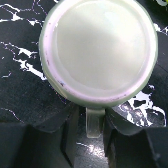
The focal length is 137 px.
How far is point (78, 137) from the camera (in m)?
0.177
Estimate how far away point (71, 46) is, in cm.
8.7
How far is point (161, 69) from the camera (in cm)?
18.0
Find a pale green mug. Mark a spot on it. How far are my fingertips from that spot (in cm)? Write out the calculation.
Where the fingertips would meet: pixel (90, 103), depth ≈ 14.9 cm
Pale green mug: pixel (98, 49), depth ≈ 8.8 cm
Ahead = object depth - fingertip depth = 8.8 - 14.9 = -6.1 cm
Right of the fingertips ≈ 0.6 cm
Down from the fingertips ≈ -4.3 cm
Straight-line distance = √(ahead² + right² + down²) = √((-6.1)² + 0.6² + (-4.3)²) = 7.5 cm
